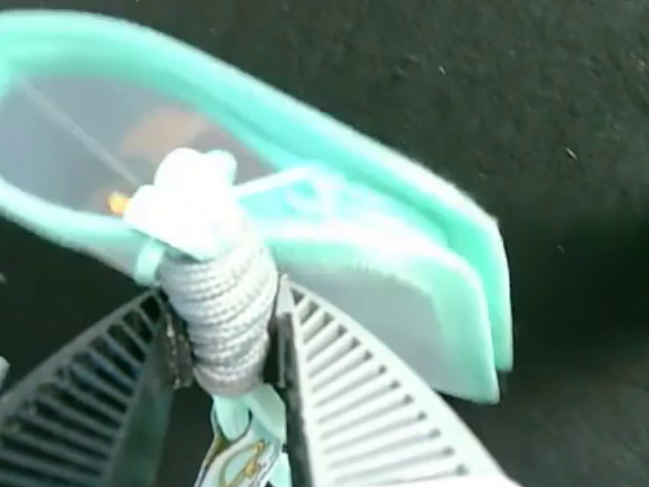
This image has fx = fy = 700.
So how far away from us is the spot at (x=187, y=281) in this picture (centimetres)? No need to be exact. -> That's 12 centimetres.
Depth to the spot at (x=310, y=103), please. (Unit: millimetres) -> Roughly 340 millimetres.
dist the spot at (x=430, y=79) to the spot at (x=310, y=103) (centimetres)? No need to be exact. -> Best guess: 6 centimetres.
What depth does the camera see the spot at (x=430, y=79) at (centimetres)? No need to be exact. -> 33 centimetres, roughly.
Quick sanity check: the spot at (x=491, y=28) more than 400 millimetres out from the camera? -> nope
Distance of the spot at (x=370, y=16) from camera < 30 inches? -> yep
